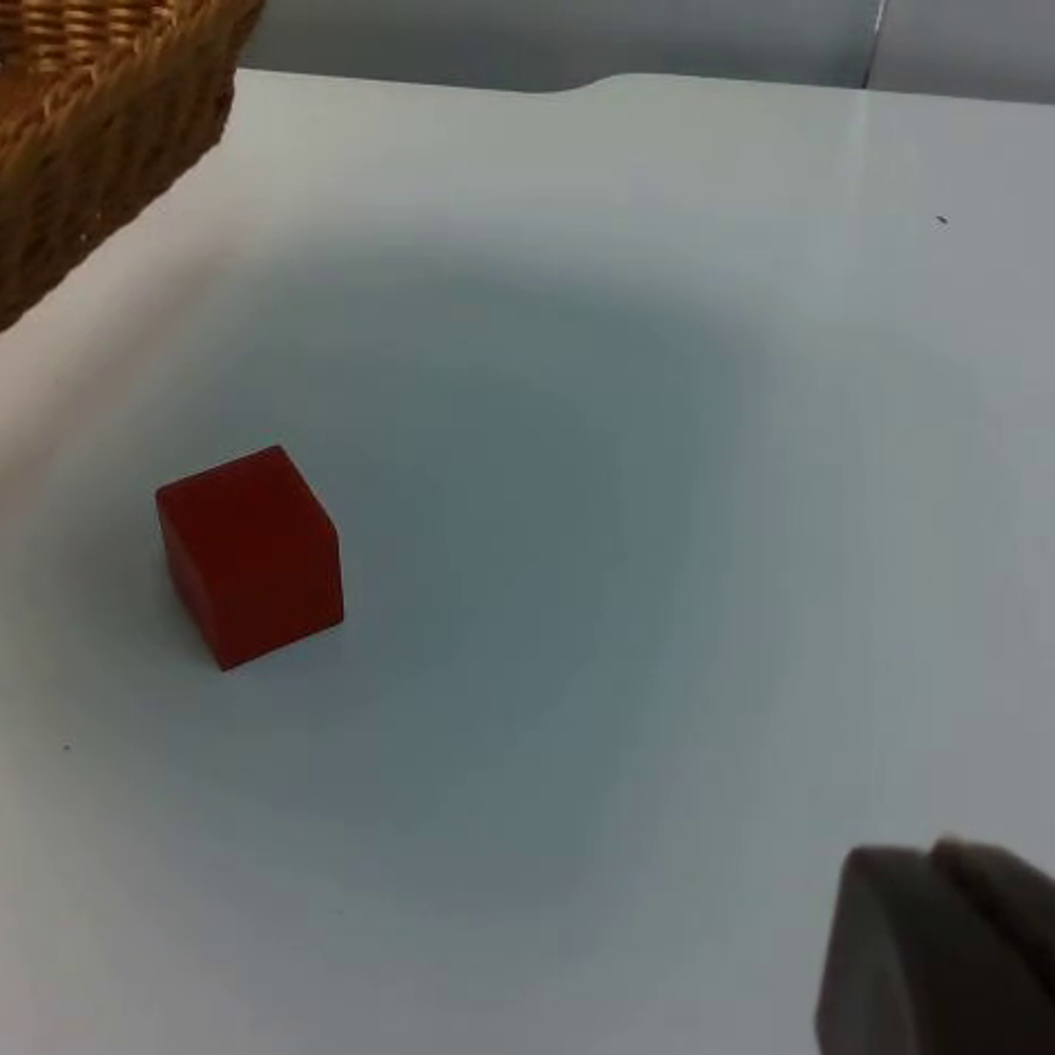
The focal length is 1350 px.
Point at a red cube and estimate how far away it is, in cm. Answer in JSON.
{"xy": [253, 547], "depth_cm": 45.7}
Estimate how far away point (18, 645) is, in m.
0.497
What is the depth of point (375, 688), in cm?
48.5
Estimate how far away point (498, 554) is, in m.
0.528
